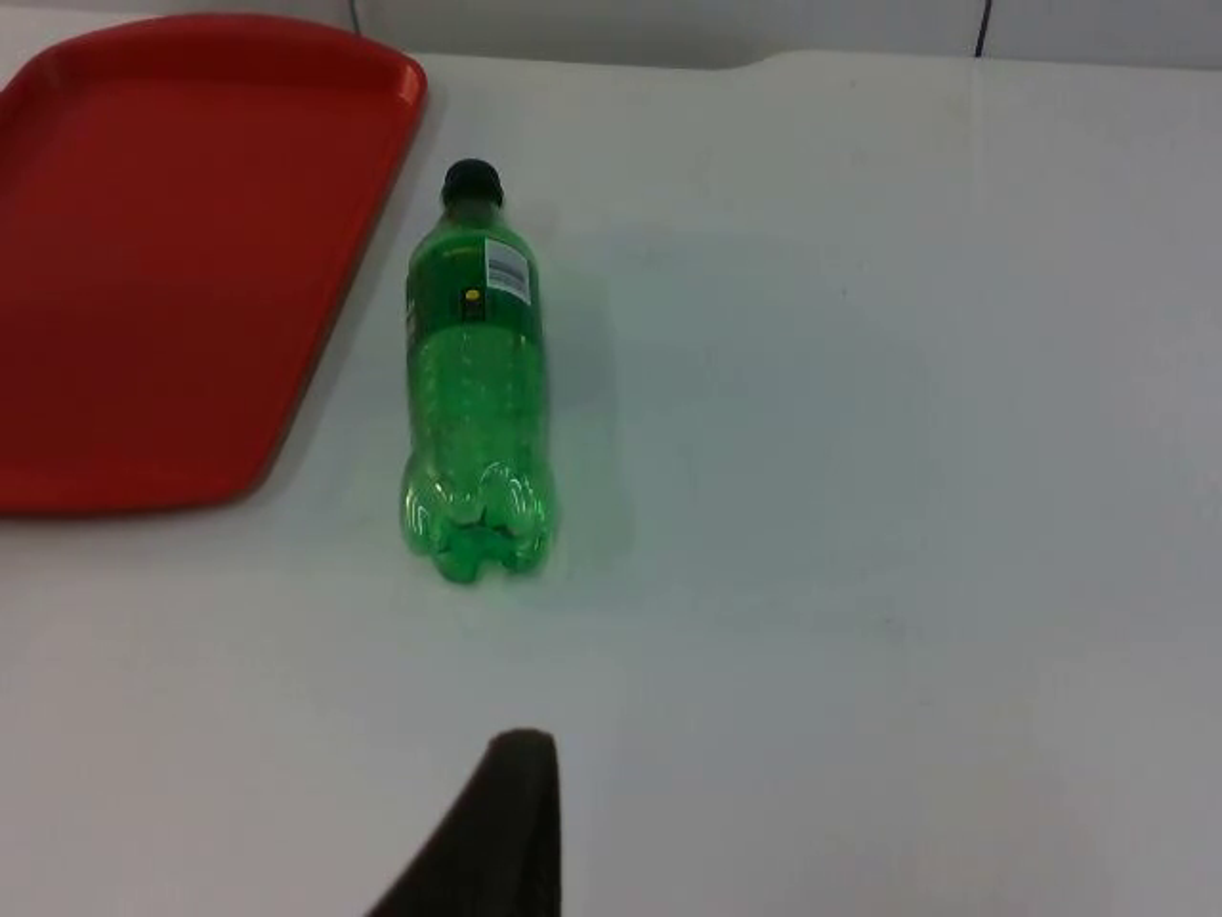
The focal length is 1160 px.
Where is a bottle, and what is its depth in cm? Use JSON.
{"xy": [478, 501], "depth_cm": 46.4}
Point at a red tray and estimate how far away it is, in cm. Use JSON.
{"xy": [201, 163], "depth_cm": 67.2}
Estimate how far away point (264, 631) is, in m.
0.465
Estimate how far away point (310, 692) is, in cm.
44.6
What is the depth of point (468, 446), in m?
0.468
